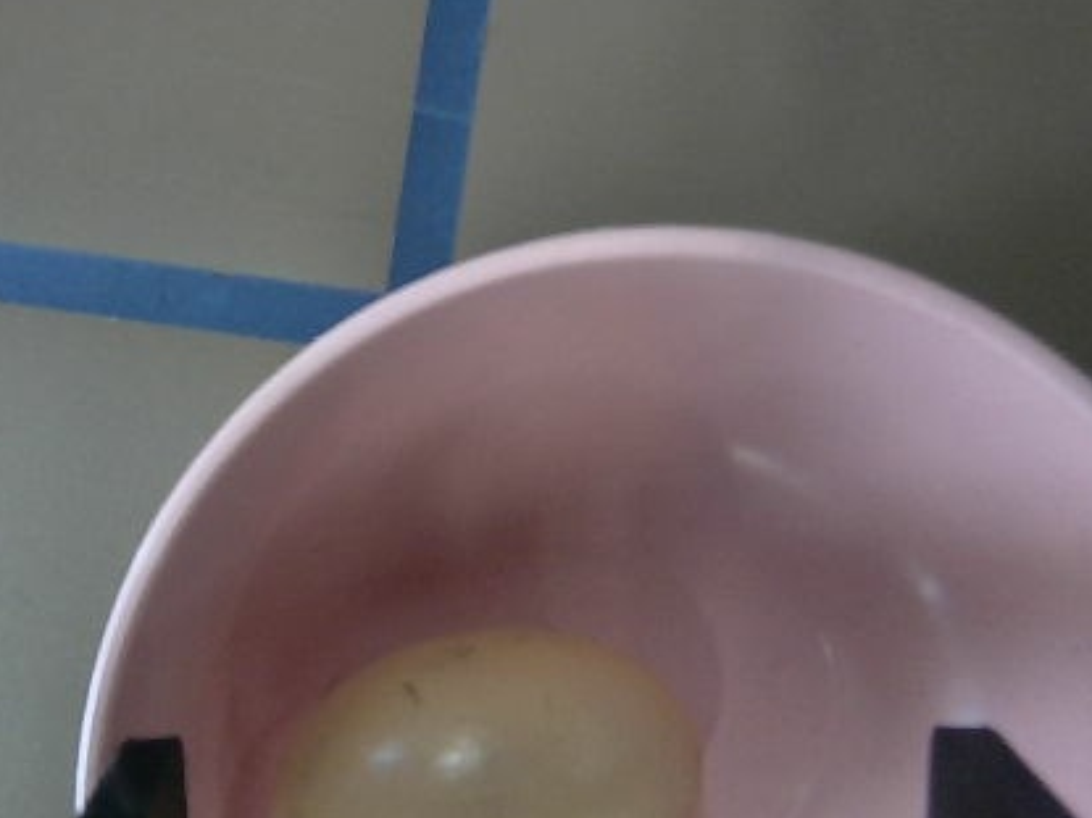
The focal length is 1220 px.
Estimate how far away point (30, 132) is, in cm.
20.6
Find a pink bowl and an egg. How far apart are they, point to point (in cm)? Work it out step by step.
Pink bowl: pixel (764, 464), depth ≈ 17.9 cm
Egg: pixel (488, 793), depth ≈ 16.0 cm
Offset across the image ≈ 5.8 cm
Depth offset = 17.9 - 16.0 = 1.9 cm
Distance = √(offset across the image² + depth offset²) = √(5.8² + 1.9²) = 6.1 cm
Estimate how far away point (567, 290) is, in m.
0.15
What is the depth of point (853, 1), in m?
0.19
